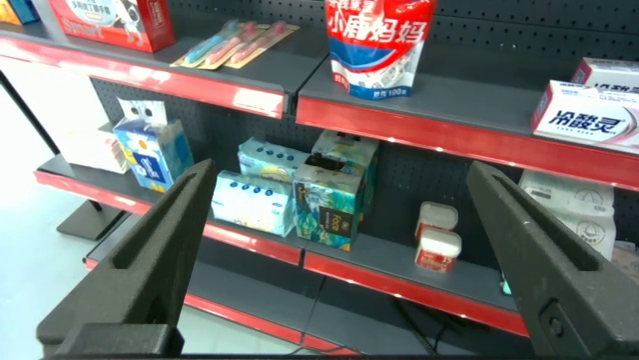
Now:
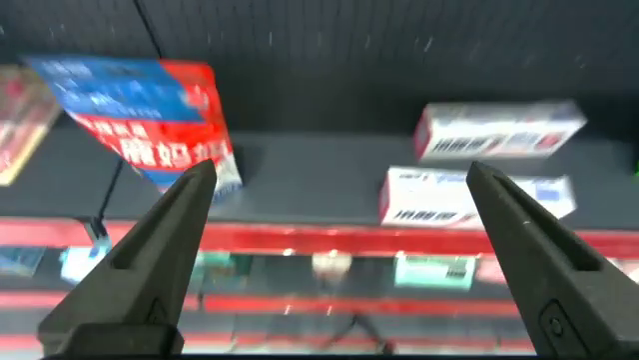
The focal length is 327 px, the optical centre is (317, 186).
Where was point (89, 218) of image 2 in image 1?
[289, 92]
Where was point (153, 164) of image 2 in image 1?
[362, 39]
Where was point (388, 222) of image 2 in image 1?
[542, 130]
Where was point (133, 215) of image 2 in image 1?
[322, 94]
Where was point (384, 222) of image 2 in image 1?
[538, 130]
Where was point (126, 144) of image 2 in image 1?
[351, 20]
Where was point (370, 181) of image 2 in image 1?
[522, 109]
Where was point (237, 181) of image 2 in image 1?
[408, 85]
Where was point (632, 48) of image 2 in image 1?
out of view
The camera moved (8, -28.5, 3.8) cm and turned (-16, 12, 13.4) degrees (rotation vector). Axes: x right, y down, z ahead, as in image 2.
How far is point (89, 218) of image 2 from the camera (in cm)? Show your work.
Match in image 1: (289, 92)
Lens distortion: small
Without the rotation = (289, 92) rotated by (16, -12, -13.4) degrees = (171, -6)
Parallax in y = -6 - 218 = -224 px
Pixels from centre = -6 - 186 = -192 px
Depth = (focal length × move down - pixels from centre × move ahead) / parallax = (327 × (-28.5) - (-192) × 3.8) / (-224) = (-9319.5 - (-729.6)) / (-224) = -8589.9 / (-224) = 38.3 cm
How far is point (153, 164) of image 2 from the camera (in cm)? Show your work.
Match in image 1: (362, 39)
Lens distortion: small
Without the rotation = (362, 39) rotated by (16, -12, -13.4) degrees = (241, -90)
Parallax in y = -90 - 164 = -254 px
Pixels from centre = -90 - 186 = -276 px
Depth = (focal length × move down - pixels from centre × move ahead) / parallax = (327 × (-28.5) - (-276) × 3.8) / (-254) = (-9319.5 - (-1048.8)) / (-254) = -8270.7 / (-254) = 32.6 cm
